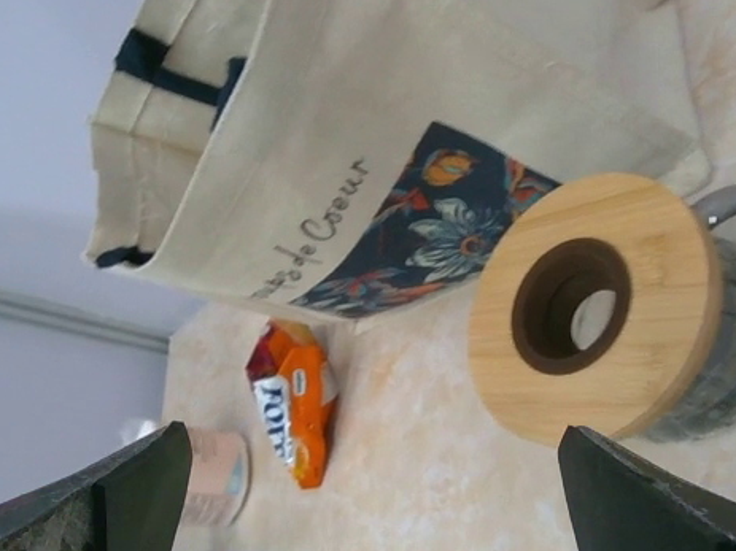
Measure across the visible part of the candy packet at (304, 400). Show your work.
Actual size: about 7.2 cm
Opposite edges: (261, 415), (336, 390)
Size in pixels = sqrt((336 - 261)^2 + (415 - 390)^2) = 79 px
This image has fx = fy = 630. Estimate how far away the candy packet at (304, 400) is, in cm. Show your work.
Depth = focal length * actual size / size in pixels = 630 * 7.2 / 79 = 57.4 cm
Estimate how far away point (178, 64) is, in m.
0.424
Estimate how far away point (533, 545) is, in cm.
38.1
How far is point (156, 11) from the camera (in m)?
0.397
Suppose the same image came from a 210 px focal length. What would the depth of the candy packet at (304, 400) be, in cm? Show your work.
Depth = focal length * actual size / size in pixels = 210 * 7.2 / 79 = 19.1 cm
